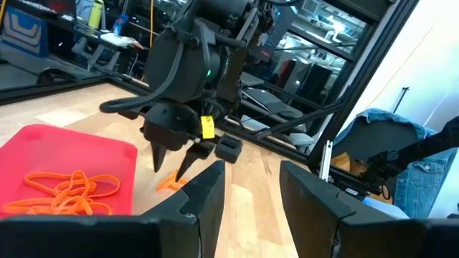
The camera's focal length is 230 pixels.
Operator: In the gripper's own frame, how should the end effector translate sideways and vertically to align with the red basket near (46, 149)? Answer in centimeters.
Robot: Left by 24.5 centimeters / down by 6.5 centimeters.
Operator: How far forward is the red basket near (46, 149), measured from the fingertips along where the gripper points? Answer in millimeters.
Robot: 168 millimeters.
